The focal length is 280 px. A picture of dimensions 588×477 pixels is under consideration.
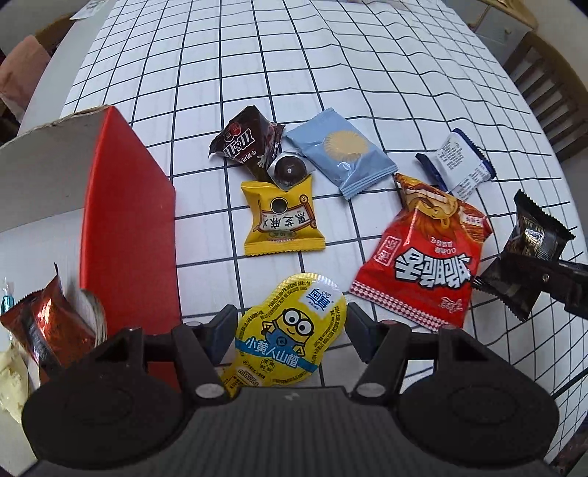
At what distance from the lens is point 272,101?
23.4cm

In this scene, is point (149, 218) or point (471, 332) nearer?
point (149, 218)

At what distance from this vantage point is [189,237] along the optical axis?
199mm

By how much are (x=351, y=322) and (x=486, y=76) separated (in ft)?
1.400

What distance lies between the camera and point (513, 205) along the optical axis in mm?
225

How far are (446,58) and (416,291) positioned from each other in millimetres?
338

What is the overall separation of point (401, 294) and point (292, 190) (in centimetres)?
10.6

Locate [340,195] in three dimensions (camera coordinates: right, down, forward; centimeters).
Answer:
(3.9, -3.9, 21.4)

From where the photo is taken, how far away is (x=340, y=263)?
201 millimetres

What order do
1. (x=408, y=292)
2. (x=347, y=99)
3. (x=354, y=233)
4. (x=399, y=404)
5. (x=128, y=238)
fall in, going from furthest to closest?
(x=347, y=99), (x=354, y=233), (x=408, y=292), (x=128, y=238), (x=399, y=404)

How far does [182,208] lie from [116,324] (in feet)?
0.402

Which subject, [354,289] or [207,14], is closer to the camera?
[354,289]

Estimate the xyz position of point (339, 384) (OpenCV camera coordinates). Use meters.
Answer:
(0.035, 0.102, 0.179)

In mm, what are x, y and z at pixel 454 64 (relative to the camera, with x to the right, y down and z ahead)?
(231, -255, 273)

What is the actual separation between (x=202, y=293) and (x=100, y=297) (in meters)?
0.100

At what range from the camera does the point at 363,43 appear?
0.268 meters

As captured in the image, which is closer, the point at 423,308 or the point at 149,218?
the point at 149,218

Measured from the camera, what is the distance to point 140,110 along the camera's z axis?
0.741ft

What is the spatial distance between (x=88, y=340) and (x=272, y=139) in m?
0.210

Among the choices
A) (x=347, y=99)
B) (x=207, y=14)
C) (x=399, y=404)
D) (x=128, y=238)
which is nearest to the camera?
(x=399, y=404)

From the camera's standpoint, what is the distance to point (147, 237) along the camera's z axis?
0.481 feet

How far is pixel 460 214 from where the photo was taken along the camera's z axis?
7.29 inches

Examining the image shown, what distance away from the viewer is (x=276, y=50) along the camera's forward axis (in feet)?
0.833
